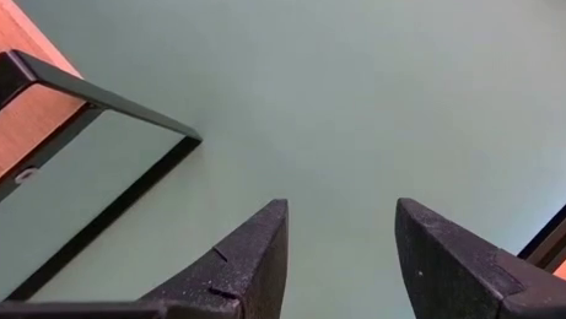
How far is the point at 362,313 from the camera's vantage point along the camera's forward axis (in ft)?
0.896

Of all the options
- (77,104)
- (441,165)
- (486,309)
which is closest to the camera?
(486,309)

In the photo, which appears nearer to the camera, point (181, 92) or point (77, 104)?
point (77, 104)

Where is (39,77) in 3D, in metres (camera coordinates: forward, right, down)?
(0.105, -0.061, -0.021)

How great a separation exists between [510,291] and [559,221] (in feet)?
0.867

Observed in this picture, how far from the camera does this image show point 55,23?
0.284 meters

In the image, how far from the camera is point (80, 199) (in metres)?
0.281

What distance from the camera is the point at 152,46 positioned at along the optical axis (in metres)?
0.283

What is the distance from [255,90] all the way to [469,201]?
17.1 cm

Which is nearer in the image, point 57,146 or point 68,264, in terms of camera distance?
point 57,146

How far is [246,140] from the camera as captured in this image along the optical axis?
0.280 metres

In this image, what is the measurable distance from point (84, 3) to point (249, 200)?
0.179 metres

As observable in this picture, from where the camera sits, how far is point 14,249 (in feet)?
0.922

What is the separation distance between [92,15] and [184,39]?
6.5 centimetres

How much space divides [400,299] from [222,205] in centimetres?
14.0

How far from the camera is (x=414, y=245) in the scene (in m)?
0.090

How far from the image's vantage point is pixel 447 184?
27.6cm

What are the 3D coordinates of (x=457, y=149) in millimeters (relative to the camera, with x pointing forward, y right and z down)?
(277, 125, -7)

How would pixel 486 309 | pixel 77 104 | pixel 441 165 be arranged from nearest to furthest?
pixel 486 309 < pixel 77 104 < pixel 441 165

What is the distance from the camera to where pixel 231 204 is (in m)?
0.278

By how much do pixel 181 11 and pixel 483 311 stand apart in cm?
27.5

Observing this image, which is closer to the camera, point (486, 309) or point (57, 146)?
point (486, 309)

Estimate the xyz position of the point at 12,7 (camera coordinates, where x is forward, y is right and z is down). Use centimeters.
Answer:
(14.2, -9.2, -5.2)
